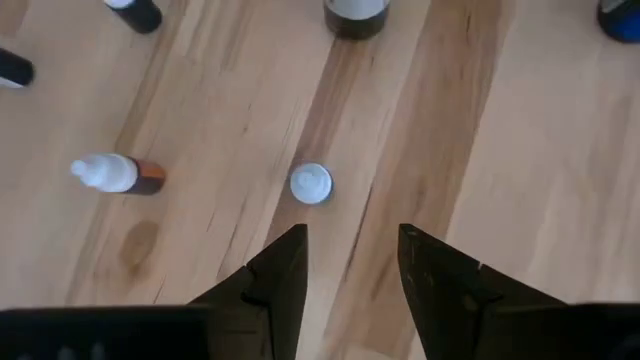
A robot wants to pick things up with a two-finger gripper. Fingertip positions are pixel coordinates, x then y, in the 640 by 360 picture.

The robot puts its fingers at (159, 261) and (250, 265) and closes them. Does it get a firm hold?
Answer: No

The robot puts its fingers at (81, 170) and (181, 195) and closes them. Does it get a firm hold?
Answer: Yes

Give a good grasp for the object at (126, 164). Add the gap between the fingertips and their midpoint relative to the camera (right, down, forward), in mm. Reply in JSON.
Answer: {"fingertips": [[126, 137], [139, 213]], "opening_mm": 39, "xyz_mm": [-96, -3, 160]}

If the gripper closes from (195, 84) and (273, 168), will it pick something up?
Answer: No

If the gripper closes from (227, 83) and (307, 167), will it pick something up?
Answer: No

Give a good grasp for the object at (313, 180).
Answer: [[291, 218], [341, 157]]

